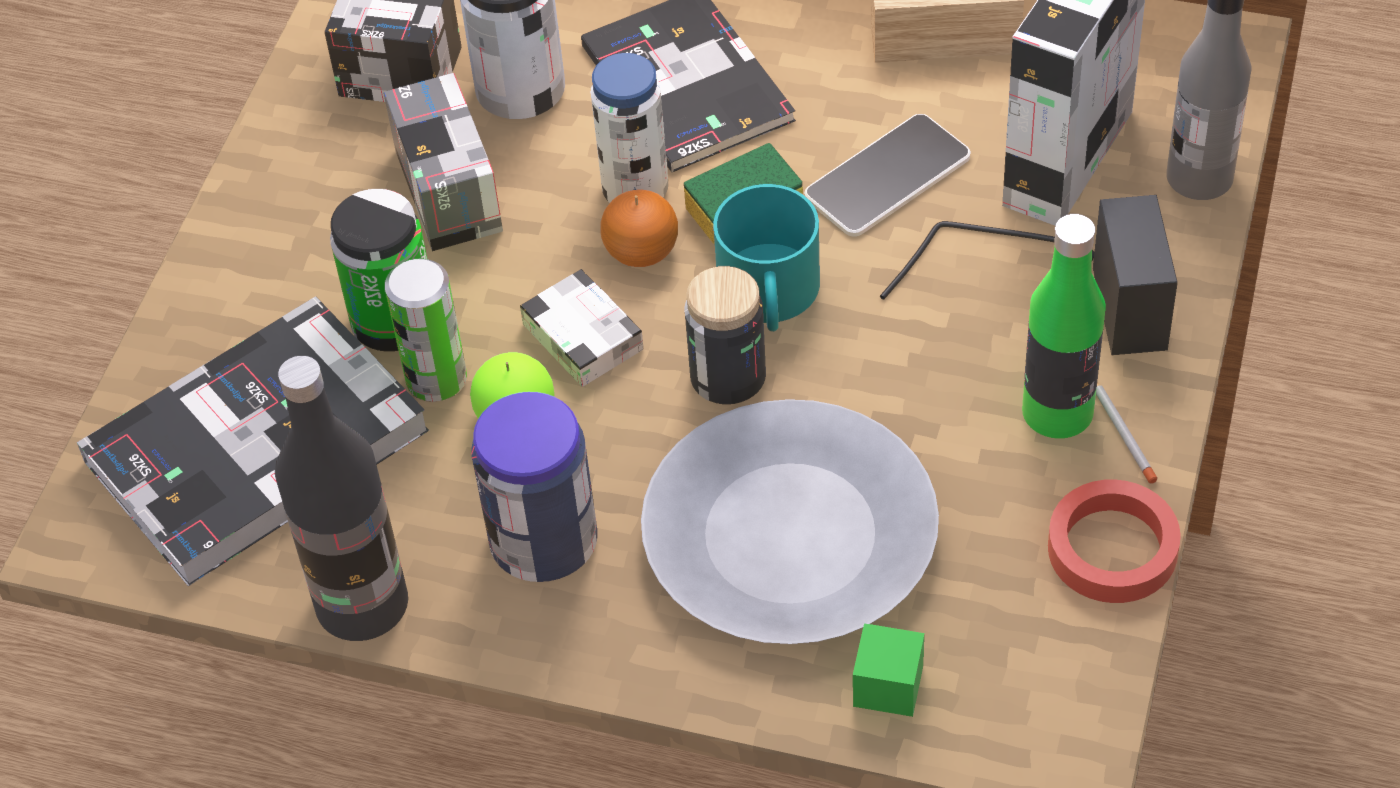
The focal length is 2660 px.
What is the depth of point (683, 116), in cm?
244.6
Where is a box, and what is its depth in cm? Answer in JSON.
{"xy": [581, 327], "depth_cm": 228.1}
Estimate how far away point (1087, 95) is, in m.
2.274
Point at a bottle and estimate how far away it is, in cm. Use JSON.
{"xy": [337, 513], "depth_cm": 199.2}
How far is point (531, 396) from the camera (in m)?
2.084
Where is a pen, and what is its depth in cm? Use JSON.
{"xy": [1125, 434], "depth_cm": 220.7}
